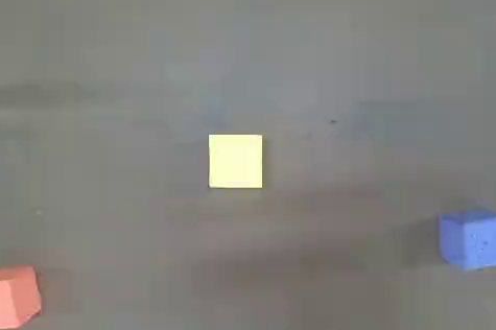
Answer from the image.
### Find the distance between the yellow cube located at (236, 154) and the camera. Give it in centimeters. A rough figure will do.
47

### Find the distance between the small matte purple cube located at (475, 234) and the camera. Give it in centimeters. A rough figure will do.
48

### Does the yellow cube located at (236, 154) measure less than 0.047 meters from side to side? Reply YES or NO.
NO

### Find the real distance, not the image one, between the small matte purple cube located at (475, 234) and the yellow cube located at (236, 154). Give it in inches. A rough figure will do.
12

